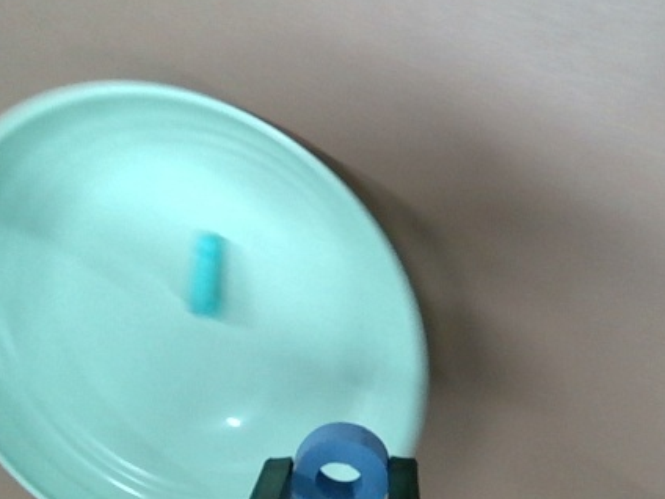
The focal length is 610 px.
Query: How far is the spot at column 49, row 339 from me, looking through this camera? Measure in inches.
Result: 10.5 in.
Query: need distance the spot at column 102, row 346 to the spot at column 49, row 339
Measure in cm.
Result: 2.4 cm.
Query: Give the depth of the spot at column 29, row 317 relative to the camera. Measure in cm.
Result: 26.4 cm.
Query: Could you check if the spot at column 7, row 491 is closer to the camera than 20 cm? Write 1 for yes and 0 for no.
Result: 0
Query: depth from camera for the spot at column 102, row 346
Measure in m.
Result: 0.264 m.
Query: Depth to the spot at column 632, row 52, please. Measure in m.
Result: 0.189 m.
